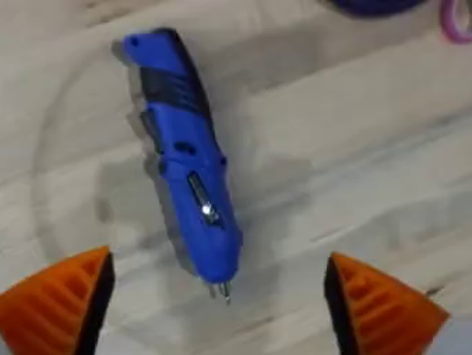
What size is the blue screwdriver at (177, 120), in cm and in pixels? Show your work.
Actual span ≈ 20.1 cm
Edge pixels: (148, 32), (231, 280)
Span in pixels = √((231 − 148)² + (280 − 32)²) = 262 px
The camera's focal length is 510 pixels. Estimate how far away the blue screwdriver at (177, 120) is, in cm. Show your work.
Depth = focal length × actual span ÷ span in pixels = 510 × 20.1 ÷ 262 = 39.1 cm
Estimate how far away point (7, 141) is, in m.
0.40
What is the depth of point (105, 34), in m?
0.40
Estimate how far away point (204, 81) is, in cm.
42.3
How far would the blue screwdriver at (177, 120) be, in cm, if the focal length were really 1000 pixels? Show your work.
Depth = focal length × actual span ÷ span in pixels = 1000 × 20.1 ÷ 262 = 76.7 cm
